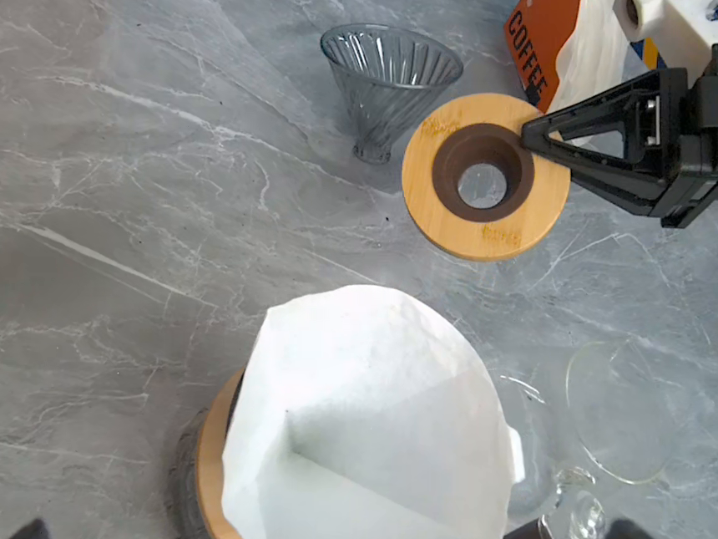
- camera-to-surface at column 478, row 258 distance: 0.336 m
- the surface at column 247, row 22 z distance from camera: 0.484 m
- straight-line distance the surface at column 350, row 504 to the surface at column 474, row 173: 0.239 m
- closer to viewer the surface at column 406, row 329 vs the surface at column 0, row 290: the surface at column 406, row 329
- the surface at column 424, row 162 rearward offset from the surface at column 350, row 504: 0.124 m
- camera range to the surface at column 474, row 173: 0.392 m
